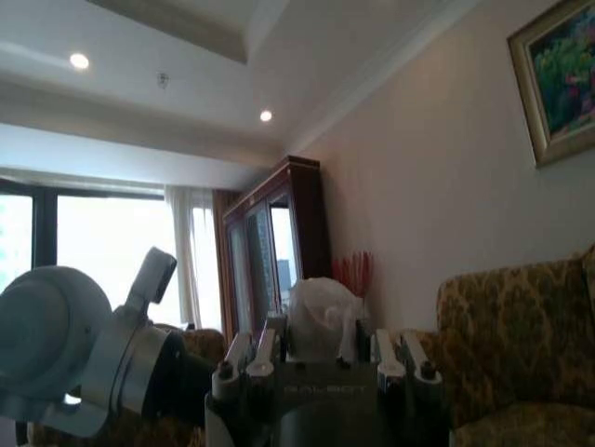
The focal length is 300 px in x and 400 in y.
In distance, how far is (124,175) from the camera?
3.359m

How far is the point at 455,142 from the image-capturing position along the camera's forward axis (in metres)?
2.203

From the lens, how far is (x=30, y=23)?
1.932 meters

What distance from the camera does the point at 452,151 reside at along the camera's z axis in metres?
2.220

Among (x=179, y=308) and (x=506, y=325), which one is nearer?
(x=506, y=325)

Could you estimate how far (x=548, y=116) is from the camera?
5.855 ft

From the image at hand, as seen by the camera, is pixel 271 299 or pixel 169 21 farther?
pixel 271 299

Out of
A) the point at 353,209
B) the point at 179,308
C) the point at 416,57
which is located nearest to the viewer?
the point at 416,57

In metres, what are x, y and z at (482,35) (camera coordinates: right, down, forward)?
(1.263, -0.993, 2.064)

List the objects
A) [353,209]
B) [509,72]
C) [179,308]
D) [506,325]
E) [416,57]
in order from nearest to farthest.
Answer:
[506,325], [509,72], [416,57], [353,209], [179,308]

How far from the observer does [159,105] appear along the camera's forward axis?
286.7 centimetres

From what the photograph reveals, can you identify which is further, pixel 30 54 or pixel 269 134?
pixel 269 134

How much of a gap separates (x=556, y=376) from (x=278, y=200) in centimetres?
242.8

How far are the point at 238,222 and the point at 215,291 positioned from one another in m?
0.761

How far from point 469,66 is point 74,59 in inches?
113.31

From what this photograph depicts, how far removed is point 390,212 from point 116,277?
3.138 m

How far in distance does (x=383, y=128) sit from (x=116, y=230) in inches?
125.39

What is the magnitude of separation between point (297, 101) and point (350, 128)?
24.40 inches

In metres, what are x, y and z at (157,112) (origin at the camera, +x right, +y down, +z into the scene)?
(-1.383, -0.848, 2.936)

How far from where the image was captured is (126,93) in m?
2.643

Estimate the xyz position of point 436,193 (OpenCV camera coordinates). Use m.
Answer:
(1.048, -0.202, 2.310)

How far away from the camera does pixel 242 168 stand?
3.713m

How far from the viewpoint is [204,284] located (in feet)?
12.908
